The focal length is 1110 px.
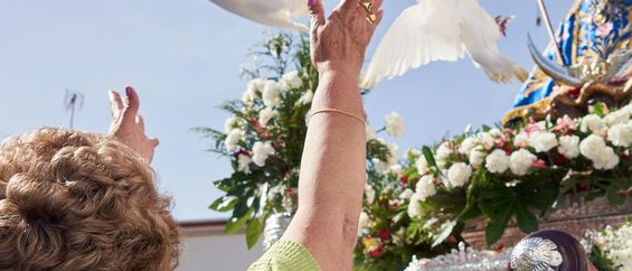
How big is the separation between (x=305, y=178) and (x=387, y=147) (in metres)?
3.21

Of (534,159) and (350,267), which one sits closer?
(350,267)

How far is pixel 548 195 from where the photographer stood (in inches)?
153

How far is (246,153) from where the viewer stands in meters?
4.33

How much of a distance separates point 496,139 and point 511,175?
0.16m

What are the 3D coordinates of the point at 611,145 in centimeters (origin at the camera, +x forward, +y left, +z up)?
(390, -105, -3)

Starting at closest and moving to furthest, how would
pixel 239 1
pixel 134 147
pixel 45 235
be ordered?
pixel 45 235 → pixel 134 147 → pixel 239 1

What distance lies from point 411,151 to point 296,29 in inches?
39.0

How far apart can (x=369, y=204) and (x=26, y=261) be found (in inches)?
127

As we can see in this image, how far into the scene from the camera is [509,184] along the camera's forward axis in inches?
155

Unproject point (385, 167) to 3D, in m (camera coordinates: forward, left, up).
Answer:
(4.40, -0.28, -0.13)

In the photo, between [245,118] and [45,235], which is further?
[245,118]

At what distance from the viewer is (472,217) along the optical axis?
3977mm

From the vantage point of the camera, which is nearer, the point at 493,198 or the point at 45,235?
the point at 45,235

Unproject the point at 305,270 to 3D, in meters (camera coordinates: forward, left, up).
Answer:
(1.15, 0.01, -0.14)

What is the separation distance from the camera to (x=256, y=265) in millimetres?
1190

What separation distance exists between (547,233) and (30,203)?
3.08ft

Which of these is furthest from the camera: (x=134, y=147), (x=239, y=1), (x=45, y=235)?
(x=239, y=1)

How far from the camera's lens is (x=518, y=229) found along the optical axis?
13.1 ft

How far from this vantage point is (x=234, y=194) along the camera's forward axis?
4.40 metres

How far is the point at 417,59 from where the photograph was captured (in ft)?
14.6

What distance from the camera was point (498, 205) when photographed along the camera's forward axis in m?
3.89

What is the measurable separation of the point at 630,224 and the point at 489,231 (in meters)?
0.49
